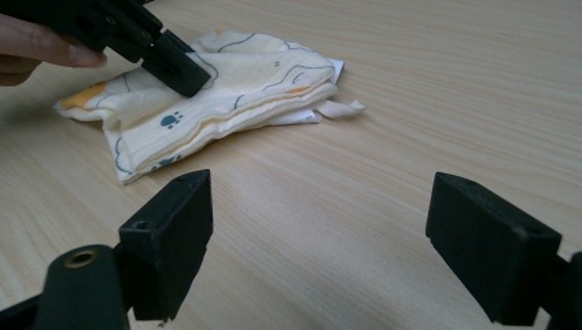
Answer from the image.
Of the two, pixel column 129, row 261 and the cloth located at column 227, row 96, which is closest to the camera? pixel column 129, row 261
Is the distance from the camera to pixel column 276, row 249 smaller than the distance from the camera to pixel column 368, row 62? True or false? true
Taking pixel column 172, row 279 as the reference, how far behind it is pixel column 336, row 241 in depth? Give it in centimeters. 7.5
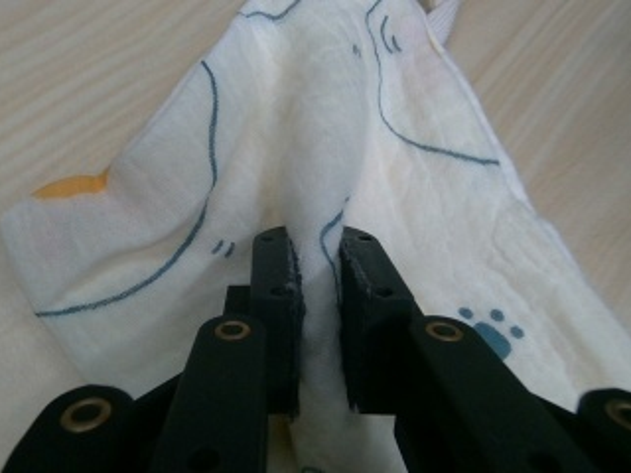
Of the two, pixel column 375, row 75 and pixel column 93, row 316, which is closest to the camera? pixel column 93, row 316
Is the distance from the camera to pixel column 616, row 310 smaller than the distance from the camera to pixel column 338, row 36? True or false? false
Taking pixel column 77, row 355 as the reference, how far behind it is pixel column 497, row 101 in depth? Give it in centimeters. 7.6
